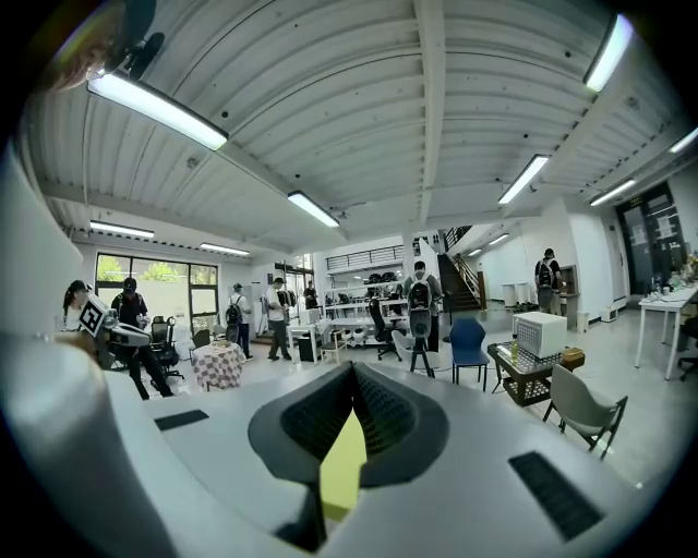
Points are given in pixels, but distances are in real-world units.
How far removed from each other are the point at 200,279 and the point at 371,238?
19.581 ft

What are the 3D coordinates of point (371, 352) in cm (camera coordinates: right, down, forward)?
(45.0, 165.7, 374.9)

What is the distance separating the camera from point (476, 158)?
1.832m

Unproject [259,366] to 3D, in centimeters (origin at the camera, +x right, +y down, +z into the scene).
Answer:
(-209.5, 188.6, 320.5)

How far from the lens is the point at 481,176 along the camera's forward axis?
221.8cm

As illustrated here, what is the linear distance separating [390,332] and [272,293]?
2756 mm

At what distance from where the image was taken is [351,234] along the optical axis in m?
4.777

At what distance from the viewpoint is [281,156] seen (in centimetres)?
173.4

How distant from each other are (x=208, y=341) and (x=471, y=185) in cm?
650.6

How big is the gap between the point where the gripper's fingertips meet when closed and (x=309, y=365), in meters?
3.715

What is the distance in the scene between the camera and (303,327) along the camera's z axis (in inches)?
130.84

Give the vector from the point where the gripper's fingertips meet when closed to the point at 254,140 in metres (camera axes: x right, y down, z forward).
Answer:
(-1.109, -1.687, 1.272)

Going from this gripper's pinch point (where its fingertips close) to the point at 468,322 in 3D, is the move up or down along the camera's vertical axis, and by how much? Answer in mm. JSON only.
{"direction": "down", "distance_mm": 488}

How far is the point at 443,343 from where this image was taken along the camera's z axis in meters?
3.560

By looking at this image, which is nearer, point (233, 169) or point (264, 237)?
point (233, 169)

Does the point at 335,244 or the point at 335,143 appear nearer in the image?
the point at 335,143

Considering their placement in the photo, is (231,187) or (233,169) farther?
(231,187)

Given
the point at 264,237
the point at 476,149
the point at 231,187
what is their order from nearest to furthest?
the point at 476,149, the point at 231,187, the point at 264,237

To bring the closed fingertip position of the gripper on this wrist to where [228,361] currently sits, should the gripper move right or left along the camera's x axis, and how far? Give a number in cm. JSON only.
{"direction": "left", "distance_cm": 166.3}

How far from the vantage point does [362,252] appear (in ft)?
20.379

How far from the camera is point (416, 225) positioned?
4.170 meters

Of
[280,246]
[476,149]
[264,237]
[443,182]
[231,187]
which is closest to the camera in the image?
[476,149]

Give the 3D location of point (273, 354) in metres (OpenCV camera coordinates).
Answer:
(-1.933, 1.759, 3.644)

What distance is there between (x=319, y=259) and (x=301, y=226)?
204.1 centimetres

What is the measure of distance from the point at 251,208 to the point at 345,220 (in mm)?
2140

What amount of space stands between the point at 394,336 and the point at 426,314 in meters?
0.754

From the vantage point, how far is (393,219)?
13.586ft
